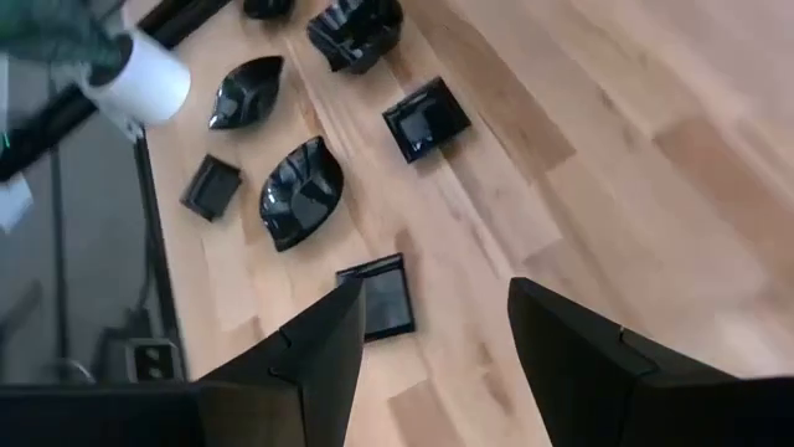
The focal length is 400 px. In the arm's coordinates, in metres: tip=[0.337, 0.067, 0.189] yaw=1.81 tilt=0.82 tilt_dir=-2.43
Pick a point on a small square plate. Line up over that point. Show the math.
Small square plate: pixel (381, 298)
Where the gripper would land: (544, 338)
Offset right in the picture ≈ -0.121 m
Offset up in the picture ≈ 0.033 m
Picture right, in the arm's axes = (cos(yaw), sin(yaw)) = (cos(1.81), sin(1.81)) = (-0.237, 0.972)
Picture up, in the arm's axes = (-sin(yaw), cos(yaw)) = (-0.972, -0.237)
Move = offset right × picture right + offset up × picture up = -0.121 × (-0.237, 0.972) + 0.033 × (-0.972, -0.237) = (-0.003, -0.125) m
New position = tip + move = (0.337, 0.067) + (-0.003, -0.125) = (0.334, -0.058) m
Distance to move = √((-0.003)² + (-0.125)²) = 0.125 m
Lined up to begin with (within 0.02 m)? 0.125 ≥ 0.02, so no
